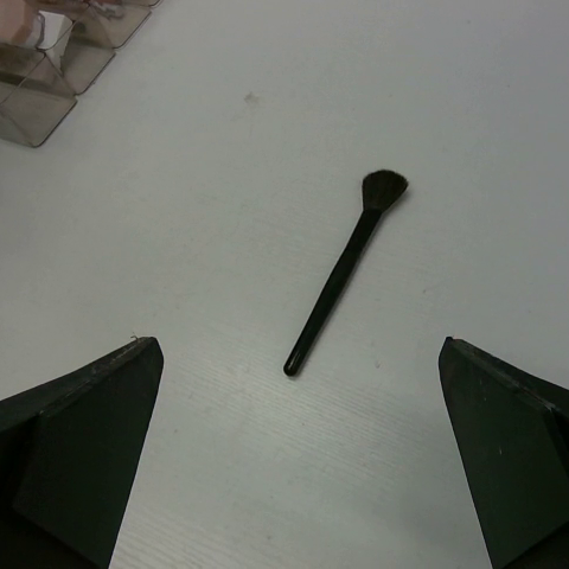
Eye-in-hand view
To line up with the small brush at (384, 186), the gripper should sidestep right.
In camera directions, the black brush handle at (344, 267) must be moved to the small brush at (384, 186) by 36 mm to the right, 68 mm up and 26 mm forward.
